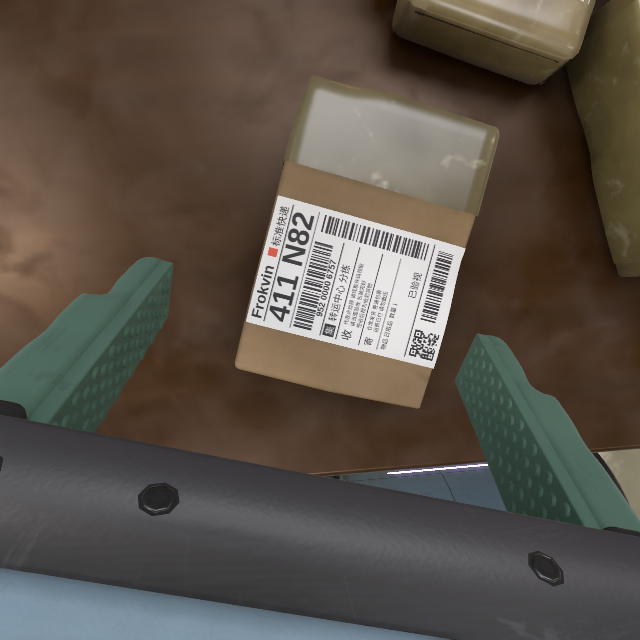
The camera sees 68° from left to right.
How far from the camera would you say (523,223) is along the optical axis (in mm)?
247

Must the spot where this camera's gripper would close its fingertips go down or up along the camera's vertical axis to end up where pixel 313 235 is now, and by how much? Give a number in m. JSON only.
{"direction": "up", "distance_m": 0.036}

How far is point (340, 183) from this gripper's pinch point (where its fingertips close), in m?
0.071

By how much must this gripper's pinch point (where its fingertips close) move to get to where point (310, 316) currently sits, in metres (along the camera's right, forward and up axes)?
(-0.005, 0.042, 0.003)

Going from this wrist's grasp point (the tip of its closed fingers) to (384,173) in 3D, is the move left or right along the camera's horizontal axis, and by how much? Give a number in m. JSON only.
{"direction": "right", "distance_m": 0.026}

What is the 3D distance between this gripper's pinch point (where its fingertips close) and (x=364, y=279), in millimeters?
50

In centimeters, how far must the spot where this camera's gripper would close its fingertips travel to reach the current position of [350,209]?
6.4

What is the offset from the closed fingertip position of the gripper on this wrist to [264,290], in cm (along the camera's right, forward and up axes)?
(-2.4, 4.0, 1.4)

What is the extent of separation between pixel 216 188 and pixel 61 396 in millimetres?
167

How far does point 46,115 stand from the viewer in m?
0.222

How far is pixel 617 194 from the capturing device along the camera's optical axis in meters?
0.232

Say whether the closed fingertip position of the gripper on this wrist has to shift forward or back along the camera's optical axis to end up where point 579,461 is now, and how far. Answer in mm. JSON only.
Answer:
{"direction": "back", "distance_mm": 48}

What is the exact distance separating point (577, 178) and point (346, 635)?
26.3 centimetres

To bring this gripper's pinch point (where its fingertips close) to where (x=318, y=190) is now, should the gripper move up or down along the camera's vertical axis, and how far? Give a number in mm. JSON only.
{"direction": "up", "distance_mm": 55}

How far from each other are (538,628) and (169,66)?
25.2cm

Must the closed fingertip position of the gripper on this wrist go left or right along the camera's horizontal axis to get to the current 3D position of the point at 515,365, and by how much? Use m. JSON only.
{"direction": "right", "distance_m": 0.057}

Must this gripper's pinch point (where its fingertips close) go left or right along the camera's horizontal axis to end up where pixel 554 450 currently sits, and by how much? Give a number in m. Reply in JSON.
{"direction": "right", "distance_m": 0.053}

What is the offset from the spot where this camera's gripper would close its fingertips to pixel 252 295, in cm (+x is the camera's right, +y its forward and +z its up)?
(-2.9, 4.0, 1.2)

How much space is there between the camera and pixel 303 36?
0.229 meters

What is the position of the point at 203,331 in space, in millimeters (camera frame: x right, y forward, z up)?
(-59, 236, -6)
